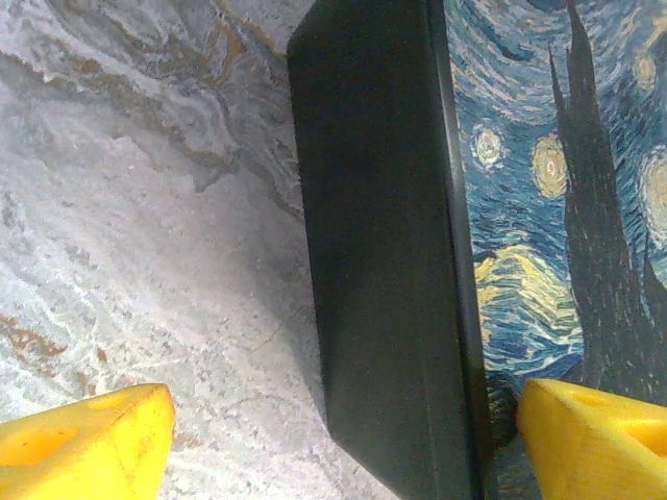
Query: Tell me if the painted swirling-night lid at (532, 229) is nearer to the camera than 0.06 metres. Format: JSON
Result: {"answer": false}
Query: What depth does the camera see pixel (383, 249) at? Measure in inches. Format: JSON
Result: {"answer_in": 4.2}
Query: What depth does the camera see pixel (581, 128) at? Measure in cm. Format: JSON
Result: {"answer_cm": 10.9}
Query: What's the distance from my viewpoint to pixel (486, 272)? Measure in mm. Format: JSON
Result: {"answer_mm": 88}
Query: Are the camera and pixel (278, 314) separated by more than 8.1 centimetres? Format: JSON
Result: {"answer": true}
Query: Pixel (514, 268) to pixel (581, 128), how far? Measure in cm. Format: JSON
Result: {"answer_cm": 4.7}
